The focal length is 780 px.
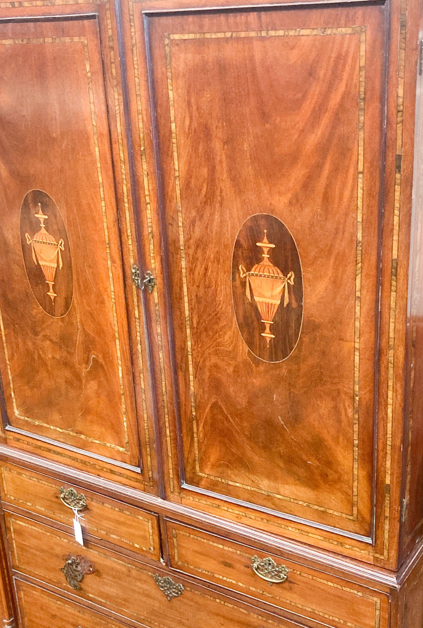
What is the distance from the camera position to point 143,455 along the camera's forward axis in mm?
1921

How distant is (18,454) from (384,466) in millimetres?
1106

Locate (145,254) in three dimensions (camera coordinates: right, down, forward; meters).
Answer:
(-0.14, -0.13, 1.72)

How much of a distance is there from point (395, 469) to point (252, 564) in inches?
18.5

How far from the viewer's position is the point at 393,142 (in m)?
1.32

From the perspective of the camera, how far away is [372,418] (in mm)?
1536

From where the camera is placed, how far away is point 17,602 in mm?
2437

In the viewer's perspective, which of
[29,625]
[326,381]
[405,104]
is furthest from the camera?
[29,625]

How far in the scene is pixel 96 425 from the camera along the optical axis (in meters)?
2.00

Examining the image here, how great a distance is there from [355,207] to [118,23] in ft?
1.97

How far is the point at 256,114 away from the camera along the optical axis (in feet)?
4.77

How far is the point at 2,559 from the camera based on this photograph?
243 centimetres

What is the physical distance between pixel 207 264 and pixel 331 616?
0.83 meters

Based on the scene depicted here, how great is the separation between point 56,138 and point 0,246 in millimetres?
367

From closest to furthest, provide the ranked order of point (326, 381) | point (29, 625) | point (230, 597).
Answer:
point (326, 381), point (230, 597), point (29, 625)

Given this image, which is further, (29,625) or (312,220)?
(29,625)

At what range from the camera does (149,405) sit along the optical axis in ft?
6.09

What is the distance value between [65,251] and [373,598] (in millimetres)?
1045

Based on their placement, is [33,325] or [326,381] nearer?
[326,381]

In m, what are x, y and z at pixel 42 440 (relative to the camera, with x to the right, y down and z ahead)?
(-0.46, 0.35, 2.13)

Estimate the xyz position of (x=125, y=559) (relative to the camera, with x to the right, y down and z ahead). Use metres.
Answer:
(-0.23, 0.66, 2.07)

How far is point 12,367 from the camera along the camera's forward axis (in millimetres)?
2111

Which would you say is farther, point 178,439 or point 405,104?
point 178,439
